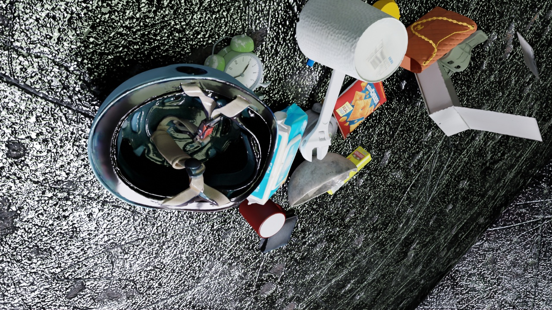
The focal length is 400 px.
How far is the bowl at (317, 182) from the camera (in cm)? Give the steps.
Opposite edges: (287, 194), (356, 166)
Physical size ≈ 17.3 cm
Apparent size = sqrt((356 - 287)^2 + (194 - 166)^2) = 74 px
Distance = focal length * physical size / apparent size = 400 * 17.3 / 74 = 93.5 cm
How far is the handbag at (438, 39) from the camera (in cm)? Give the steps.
Opposite edges: (400, 66), (467, 17)
Physical size ≈ 18.4 cm
Apparent size = sqrt((467 - 400)^2 + (66 - 17)^2) = 83 px
Distance = focal length * physical size / apparent size = 400 * 18.4 / 83 = 88.7 cm
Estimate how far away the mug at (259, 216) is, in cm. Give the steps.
Opposite edges: (239, 212), (285, 212)
Physical size ≈ 10.5 cm
Apparent size = 285 - 239 = 46 px
Distance = focal length * physical size / apparent size = 400 * 10.5 / 46 = 91.3 cm
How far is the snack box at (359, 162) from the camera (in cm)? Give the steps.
Opposite edges: (327, 191), (369, 153)
Physical size ≈ 15.0 cm
Apparent size = sqrt((369 - 327)^2 + (191 - 153)^2) = 57 px
Distance = focal length * physical size / apparent size = 400 * 15.0 / 57 = 105.3 cm
